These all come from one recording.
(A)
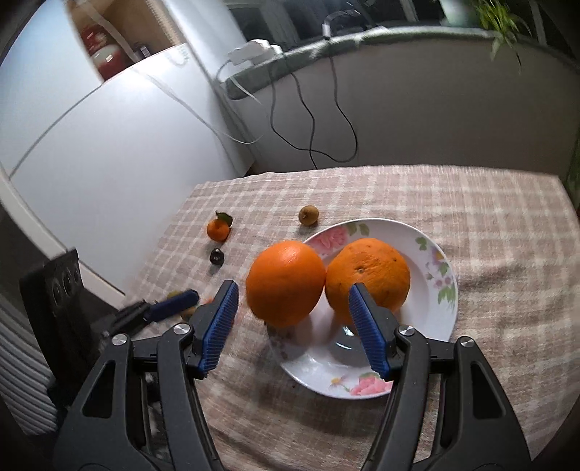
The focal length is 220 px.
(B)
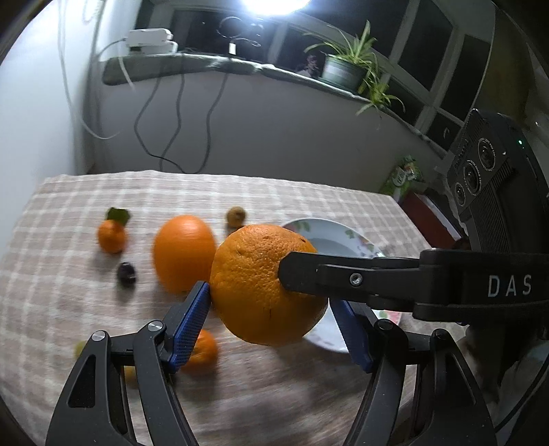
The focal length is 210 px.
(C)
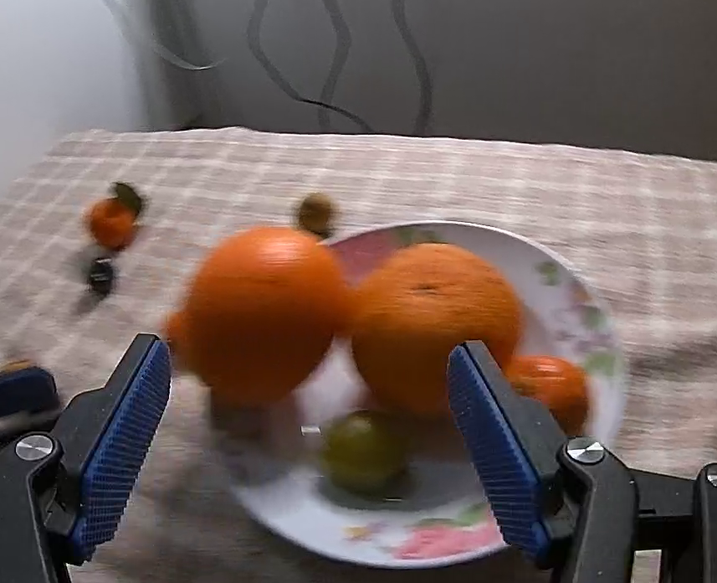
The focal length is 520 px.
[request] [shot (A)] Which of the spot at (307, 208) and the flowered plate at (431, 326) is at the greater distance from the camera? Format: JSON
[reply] {"result": "spot at (307, 208)"}
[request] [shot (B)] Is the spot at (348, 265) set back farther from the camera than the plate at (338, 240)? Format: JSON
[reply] {"result": false}
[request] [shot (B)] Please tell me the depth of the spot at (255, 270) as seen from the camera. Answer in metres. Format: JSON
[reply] {"result_m": 0.104}
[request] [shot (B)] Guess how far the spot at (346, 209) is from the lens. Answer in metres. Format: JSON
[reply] {"result_m": 0.386}
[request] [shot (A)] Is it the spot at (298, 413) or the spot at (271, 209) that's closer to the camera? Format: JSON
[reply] {"result": "spot at (298, 413)"}
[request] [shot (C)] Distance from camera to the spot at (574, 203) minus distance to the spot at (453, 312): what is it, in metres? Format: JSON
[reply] {"result_m": 0.126}
